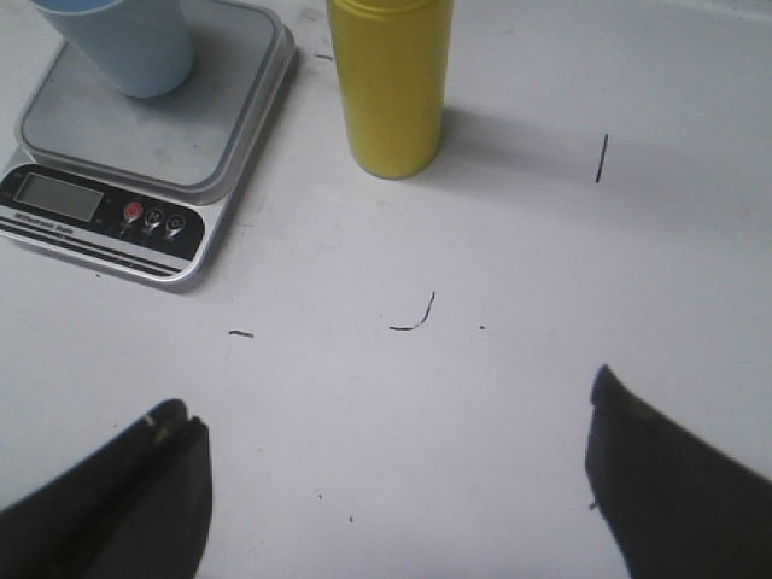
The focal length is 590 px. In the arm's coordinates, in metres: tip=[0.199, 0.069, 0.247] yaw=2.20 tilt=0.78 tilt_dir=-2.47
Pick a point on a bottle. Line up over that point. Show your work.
Bottle: pixel (390, 42)
Spot straight below the gripper: (417, 506)
Error right in the image ~ -0.003 m
Error up in the image ~ 0.195 m
Image right, in the arm's axes = (cos(yaw), sin(yaw)) = (cos(2.20), sin(2.20)) = (-0.589, 0.808)
Image up, in the arm's axes = (-sin(yaw), cos(yaw)) = (-0.808, -0.589)
Move = error right * image right + error up * image up = -0.003 * (-0.589, 0.808) + 0.195 * (-0.808, -0.589) = (-0.156, -0.117) m
Target = tip + move = (0.199, 0.069) + (-0.156, -0.117) = (0.043, -0.048) m
Length of the move = sqrt((-0.156)**2 + (-0.117)**2) = 0.195 m
Lined up before the move (within 0.02 m)? 0.195 >= 0.02, so no
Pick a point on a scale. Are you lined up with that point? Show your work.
Scale: pixel (118, 183)
Spot straight below the gripper: (417, 506)
Error right in the image ~ -0.182 m
Error up in the image ~ 0.195 m
Image right, in the arm's axes = (cos(yaw), sin(yaw)) = (cos(2.20), sin(2.20)) = (-0.589, 0.808)
Image up, in the arm's axes = (-sin(yaw), cos(yaw)) = (-0.808, -0.589)
Move = error right * image right + error up * image up = -0.182 * (-0.589, 0.808) + 0.195 * (-0.808, -0.589) = (-0.050, -0.262) m
Target = tip + move = (0.199, 0.069) + (-0.050, -0.262) = (0.149, -0.193) m
Length of the move = sqrt((-0.050)**2 + (-0.262)**2) = 0.267 m
Lined up (within 0.02 m)? 0.267 >= 0.02, so no
